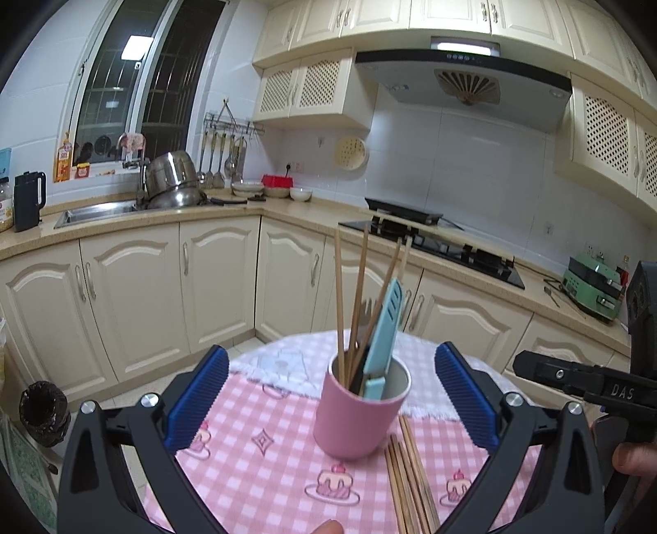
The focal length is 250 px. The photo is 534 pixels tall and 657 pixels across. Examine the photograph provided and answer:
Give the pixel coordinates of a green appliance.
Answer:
(591, 288)

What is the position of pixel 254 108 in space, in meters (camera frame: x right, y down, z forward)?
(-0.541, -1.171, 1.438)

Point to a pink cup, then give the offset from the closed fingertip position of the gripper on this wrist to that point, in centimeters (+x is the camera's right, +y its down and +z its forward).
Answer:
(361,415), offset (2.7, 8.6, 6.2)

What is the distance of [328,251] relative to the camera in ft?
3.30

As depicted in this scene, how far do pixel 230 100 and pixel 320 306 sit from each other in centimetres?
143.2

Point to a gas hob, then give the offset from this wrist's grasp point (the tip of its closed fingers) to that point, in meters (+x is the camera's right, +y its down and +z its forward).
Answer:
[444,247], offset (0.403, -0.134, 0.707)

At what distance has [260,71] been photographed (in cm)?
131.8

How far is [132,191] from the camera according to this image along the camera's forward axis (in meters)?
1.01

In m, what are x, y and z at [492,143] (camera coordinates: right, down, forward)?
(0.824, -0.673, 0.974)

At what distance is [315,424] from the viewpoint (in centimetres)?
26.6

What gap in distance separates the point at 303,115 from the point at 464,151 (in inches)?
36.07

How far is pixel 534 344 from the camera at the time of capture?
59.7cm

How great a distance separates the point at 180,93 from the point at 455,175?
195.6 centimetres

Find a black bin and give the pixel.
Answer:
(43,411)

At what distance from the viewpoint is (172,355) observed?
3.264 feet

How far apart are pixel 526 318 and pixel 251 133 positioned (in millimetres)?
1867

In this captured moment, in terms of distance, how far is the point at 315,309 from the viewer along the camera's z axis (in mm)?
1114

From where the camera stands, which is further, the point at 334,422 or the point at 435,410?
the point at 435,410

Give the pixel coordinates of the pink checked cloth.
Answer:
(255, 473)

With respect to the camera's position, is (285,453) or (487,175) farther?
(487,175)

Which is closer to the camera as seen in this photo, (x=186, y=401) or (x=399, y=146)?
(x=186, y=401)

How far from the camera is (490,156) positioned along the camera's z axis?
100.1cm

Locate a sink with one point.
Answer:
(99, 210)
